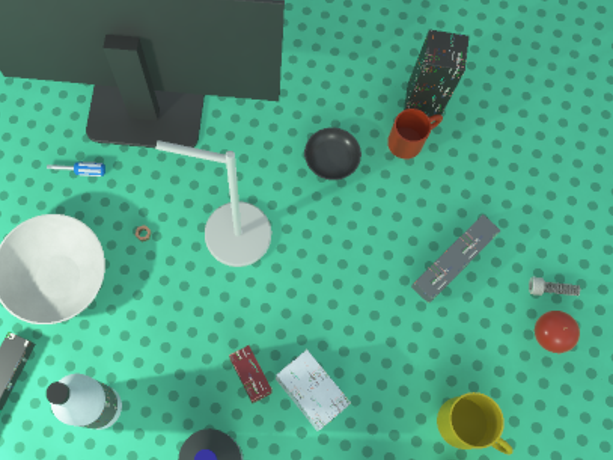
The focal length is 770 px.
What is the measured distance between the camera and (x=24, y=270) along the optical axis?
1372 millimetres

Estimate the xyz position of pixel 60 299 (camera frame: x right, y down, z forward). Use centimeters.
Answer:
(-44.4, 12.5, 136.9)

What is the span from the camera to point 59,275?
1382mm

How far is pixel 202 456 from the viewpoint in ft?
3.339

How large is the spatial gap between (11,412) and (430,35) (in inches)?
38.27

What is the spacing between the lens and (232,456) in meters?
1.078

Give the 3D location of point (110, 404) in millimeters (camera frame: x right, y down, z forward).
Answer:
(-315, 281, 1229)

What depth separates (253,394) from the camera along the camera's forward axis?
127.5 centimetres

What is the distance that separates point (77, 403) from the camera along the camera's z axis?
110.0 cm

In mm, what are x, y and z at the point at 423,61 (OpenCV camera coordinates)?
(199, -288, 1327)

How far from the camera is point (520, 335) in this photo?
4.612 ft

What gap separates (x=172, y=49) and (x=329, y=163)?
1.260 feet

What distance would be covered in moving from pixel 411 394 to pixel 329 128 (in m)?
0.505

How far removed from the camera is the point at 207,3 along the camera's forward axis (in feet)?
3.664

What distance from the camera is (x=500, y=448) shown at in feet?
4.315
